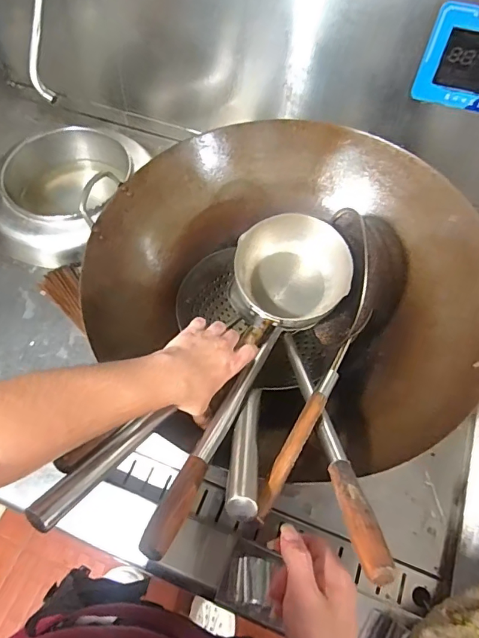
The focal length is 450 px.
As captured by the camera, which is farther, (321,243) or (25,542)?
(25,542)

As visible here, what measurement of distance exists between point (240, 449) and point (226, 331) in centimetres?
15.2

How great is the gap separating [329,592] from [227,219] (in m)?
0.595

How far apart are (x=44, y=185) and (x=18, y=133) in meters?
0.183

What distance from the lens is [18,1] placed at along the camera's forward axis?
1082 mm

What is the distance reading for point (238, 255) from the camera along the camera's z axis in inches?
27.83

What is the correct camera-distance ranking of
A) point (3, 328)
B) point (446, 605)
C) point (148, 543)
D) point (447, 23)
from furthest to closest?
point (3, 328) → point (447, 23) → point (446, 605) → point (148, 543)

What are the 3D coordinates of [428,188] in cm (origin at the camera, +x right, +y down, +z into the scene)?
(30.5, -21.1, 73.4)

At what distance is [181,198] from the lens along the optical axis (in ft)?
2.568

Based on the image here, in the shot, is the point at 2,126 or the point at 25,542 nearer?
the point at 2,126

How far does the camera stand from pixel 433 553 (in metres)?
0.651

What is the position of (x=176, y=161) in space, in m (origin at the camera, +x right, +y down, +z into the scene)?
(-0.107, -0.265, 0.769)

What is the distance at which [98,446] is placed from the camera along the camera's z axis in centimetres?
45.7

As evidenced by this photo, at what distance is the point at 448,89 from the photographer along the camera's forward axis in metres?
0.782

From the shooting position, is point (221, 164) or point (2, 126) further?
point (2, 126)

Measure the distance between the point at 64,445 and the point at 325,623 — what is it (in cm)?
25.5

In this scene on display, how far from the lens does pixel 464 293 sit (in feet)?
2.217

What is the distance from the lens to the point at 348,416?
65.0 centimetres

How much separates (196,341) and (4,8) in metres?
1.074

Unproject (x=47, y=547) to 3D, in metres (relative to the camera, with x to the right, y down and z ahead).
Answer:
(-0.572, 0.679, 1.353)

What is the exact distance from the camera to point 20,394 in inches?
13.95

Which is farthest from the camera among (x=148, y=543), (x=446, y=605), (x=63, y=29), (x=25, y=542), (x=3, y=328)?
(x=25, y=542)

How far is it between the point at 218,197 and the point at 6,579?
1.258m
